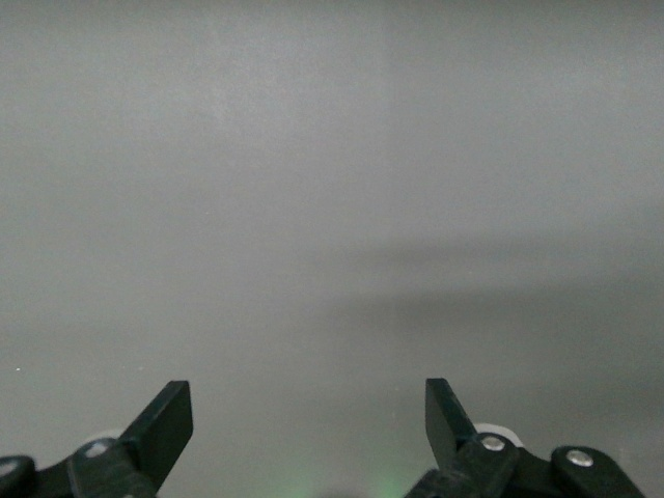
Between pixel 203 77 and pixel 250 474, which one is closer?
pixel 203 77

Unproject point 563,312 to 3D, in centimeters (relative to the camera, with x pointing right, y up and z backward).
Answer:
(32.9, -8.6, -57.5)

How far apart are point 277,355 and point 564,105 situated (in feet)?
1.695

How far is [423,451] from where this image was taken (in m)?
0.635

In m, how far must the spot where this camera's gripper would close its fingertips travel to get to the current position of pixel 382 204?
0.405

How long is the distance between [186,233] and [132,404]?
0.957ft

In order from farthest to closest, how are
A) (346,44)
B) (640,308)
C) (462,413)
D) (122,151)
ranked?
(640,308) → (122,151) → (346,44) → (462,413)

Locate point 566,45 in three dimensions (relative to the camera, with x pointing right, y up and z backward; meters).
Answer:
(0.285, 0.257, -0.491)

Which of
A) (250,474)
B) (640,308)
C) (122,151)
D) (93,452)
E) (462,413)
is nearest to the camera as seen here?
(93,452)

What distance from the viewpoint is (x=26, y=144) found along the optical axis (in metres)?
0.528

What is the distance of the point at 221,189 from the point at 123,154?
0.446 feet

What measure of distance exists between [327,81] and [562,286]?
429mm

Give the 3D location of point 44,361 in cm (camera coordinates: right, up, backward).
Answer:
(-44.3, -16.5, -60.6)

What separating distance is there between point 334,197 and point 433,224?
13.9cm

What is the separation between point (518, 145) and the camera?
52.1cm

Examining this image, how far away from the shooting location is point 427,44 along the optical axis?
49.3 centimetres

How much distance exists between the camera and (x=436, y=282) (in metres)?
0.567

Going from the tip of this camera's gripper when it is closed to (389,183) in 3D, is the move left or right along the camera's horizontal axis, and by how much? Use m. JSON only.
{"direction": "right", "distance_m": 0.082}

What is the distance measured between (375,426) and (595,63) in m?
0.585

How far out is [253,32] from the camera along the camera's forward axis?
49.2 cm

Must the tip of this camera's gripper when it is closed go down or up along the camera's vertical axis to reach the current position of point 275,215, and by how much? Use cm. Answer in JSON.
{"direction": "up", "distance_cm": 11.4}

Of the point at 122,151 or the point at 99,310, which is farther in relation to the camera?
the point at 99,310

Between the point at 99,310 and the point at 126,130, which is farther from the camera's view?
the point at 99,310

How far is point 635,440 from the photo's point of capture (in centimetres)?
62.5

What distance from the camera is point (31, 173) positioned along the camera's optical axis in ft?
1.765

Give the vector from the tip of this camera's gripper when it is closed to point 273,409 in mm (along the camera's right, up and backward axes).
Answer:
(-85, -179, -456)

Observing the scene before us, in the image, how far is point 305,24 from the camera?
489 millimetres
